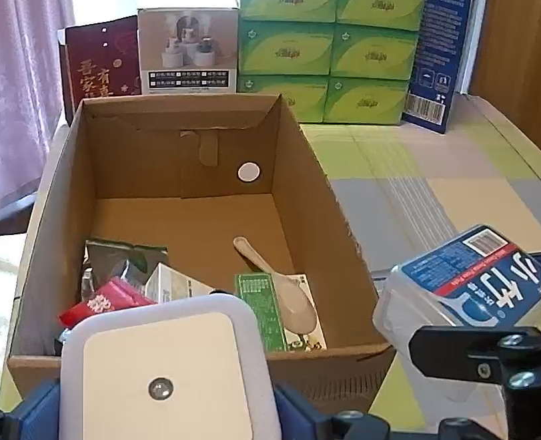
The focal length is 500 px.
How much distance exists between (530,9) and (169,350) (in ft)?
3.31

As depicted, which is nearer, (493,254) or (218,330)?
(218,330)

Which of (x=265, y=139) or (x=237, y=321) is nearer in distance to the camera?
(x=237, y=321)

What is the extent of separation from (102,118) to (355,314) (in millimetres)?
327

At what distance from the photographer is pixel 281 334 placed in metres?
0.35

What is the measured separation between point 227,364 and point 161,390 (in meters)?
0.02

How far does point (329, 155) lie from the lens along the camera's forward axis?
676mm

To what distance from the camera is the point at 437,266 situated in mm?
193

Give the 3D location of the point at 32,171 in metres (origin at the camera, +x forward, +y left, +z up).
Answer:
(1.688, 0.871, 0.193)

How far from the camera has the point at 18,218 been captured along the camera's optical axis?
5.503 ft

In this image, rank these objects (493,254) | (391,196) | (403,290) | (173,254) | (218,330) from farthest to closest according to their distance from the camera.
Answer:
(391,196) → (173,254) → (493,254) → (403,290) → (218,330)

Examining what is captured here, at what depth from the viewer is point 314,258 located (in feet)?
1.37

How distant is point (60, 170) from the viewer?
376mm

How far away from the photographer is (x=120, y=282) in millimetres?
339

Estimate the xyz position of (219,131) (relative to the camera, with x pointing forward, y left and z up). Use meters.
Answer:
(0.520, 0.052, 0.094)

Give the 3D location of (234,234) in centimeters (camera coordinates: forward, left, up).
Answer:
(52.3, 3.8, -1.5)

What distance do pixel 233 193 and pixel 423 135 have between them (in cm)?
35.9

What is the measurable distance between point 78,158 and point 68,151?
0.129 ft

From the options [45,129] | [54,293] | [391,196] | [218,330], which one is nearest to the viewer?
[218,330]

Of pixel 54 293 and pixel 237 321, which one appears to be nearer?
pixel 237 321

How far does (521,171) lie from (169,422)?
0.74 meters

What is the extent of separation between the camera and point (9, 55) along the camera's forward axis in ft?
4.65

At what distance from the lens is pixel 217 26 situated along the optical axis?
616 mm
